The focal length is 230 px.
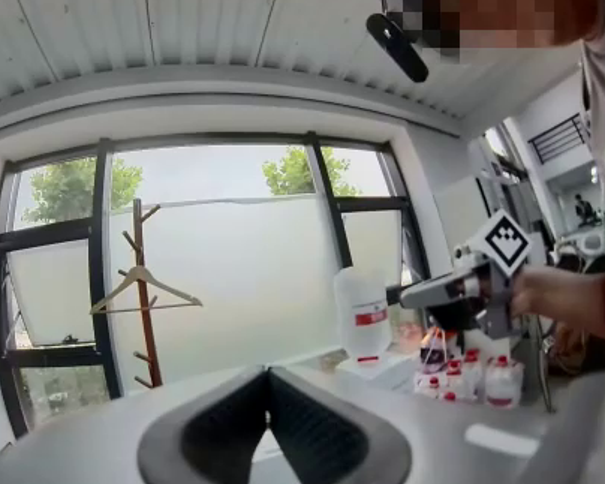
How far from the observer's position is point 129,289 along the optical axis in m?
1.182

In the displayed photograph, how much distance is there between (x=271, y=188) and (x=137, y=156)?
111.9 centimetres

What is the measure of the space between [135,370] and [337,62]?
273.0 centimetres

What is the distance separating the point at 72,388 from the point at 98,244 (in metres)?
1.057

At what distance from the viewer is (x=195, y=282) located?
4.496 feet

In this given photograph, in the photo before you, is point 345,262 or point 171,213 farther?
point 345,262

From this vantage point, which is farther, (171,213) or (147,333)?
(171,213)

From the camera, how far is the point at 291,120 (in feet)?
5.788

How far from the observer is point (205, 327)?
1.327 meters

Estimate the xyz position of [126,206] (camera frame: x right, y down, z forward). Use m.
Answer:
(-1.243, -0.277, 1.307)

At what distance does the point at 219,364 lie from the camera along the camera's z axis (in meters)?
1.299

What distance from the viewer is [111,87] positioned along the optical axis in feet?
3.206

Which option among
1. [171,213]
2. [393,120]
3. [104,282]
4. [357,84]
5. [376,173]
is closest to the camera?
[104,282]

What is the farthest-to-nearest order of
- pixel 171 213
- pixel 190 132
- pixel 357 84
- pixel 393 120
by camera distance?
1. pixel 393 120
2. pixel 357 84
3. pixel 190 132
4. pixel 171 213

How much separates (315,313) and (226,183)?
1.208 m

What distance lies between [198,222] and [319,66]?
1.580 m

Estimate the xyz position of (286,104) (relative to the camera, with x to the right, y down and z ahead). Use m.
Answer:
(-0.092, -1.070, 1.613)

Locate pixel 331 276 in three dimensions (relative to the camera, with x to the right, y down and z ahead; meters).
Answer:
(0.233, 0.270, 1.785)

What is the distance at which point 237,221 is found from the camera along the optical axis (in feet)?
5.214

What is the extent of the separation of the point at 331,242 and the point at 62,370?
225.5 cm

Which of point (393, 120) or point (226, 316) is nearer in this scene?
point (226, 316)

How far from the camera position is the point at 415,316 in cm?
223.5

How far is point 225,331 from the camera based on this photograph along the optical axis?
137.0cm
